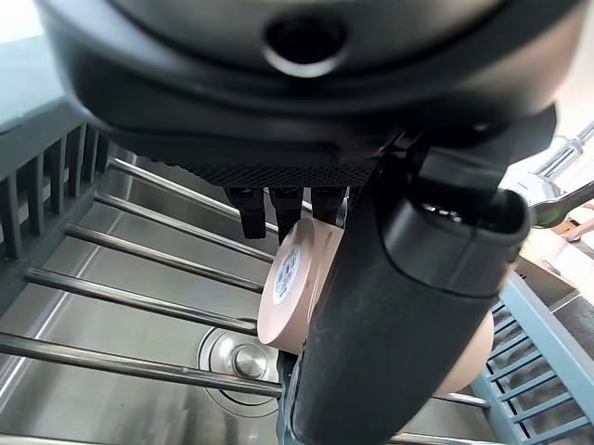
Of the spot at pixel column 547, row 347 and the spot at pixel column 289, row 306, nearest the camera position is the spot at pixel column 289, row 306.
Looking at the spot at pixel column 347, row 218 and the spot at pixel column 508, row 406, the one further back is the spot at pixel column 508, row 406.
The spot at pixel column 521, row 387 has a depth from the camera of 9.2in.
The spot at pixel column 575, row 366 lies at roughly 8.1in from the camera.
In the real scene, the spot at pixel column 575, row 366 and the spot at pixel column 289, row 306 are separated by 9.1in, point to point.
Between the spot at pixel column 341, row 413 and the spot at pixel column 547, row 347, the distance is 9.4in.
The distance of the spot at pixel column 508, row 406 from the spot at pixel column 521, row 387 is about 0.8in.
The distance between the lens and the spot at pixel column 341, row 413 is 3.2in.
